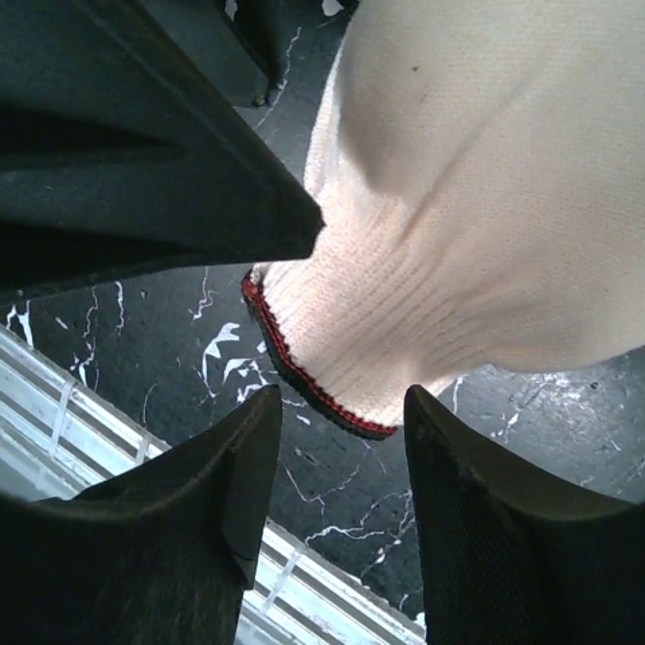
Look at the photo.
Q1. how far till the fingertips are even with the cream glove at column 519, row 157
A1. 0.028 metres

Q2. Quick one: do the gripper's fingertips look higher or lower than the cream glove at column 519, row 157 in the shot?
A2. Lower

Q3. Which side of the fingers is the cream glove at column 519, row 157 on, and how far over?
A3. Right by 0.042 metres

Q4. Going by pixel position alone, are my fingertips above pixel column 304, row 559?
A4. Yes

